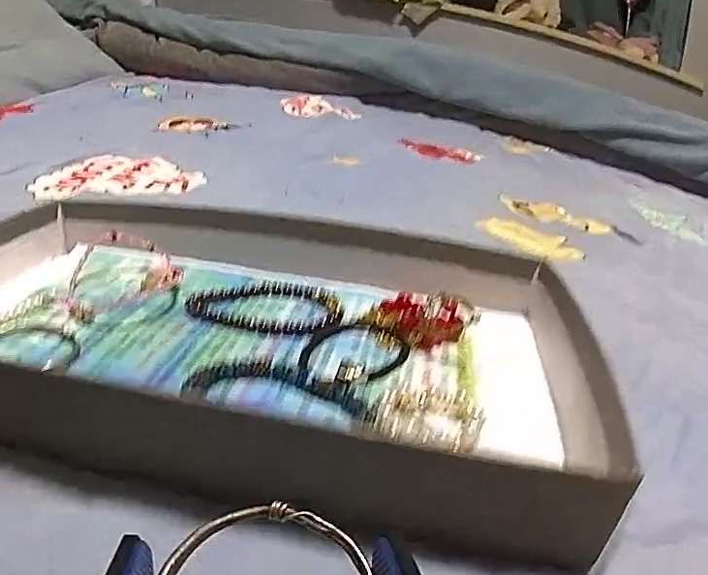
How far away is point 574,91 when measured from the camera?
117.9 cm

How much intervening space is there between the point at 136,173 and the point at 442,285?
0.331 m

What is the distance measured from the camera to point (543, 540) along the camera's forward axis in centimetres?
14.8

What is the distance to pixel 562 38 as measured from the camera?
213.8cm

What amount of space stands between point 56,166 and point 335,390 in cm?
44.6

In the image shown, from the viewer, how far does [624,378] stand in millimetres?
278

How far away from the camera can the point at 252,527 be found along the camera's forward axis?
153 millimetres

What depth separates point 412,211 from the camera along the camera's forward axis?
50.4 cm

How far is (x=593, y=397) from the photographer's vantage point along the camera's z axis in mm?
199

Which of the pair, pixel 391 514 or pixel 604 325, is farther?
pixel 604 325

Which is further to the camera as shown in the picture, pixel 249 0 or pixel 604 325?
pixel 249 0

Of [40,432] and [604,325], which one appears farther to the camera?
[604,325]

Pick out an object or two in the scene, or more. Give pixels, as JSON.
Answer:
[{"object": "silver wire bangle", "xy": [276, 514]}]

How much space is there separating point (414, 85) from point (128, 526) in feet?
3.896

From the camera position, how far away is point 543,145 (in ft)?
3.837

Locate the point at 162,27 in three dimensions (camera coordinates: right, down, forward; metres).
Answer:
(-0.421, -0.638, 1.278)

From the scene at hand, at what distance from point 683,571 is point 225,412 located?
0.484 ft

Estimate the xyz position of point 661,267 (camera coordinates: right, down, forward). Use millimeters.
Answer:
(288, -31, 506)
